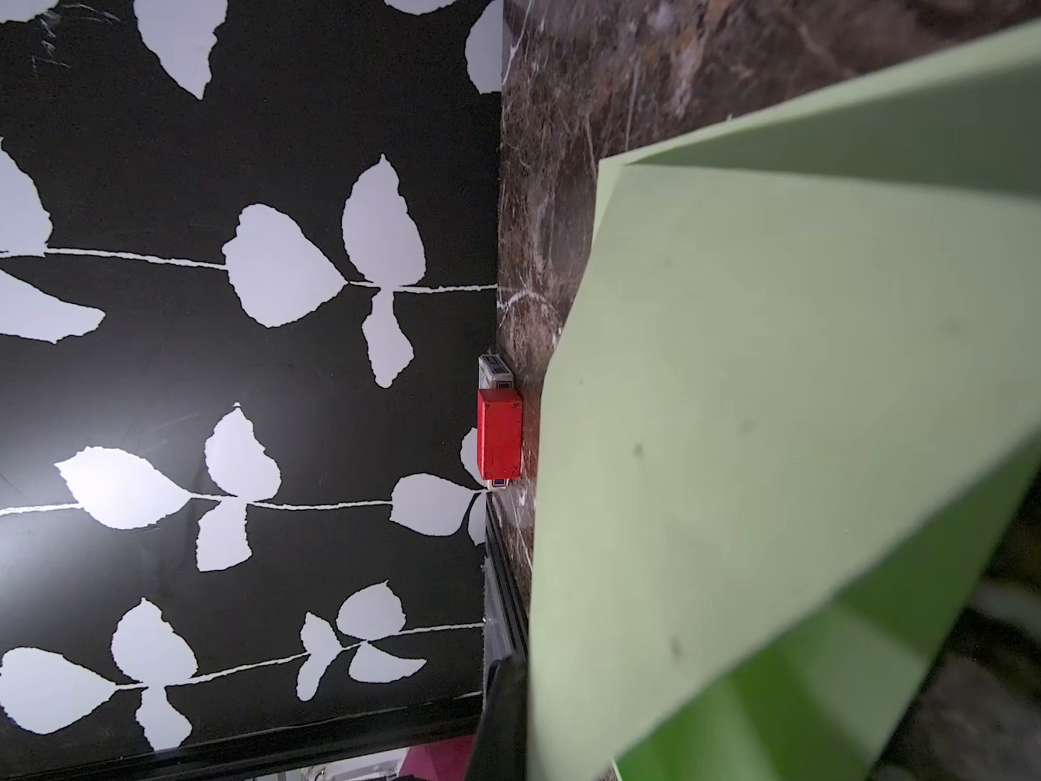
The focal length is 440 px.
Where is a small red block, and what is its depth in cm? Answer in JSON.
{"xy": [497, 401], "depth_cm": 30.8}
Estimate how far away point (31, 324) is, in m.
0.373
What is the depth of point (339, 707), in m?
0.550
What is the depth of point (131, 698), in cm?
48.5
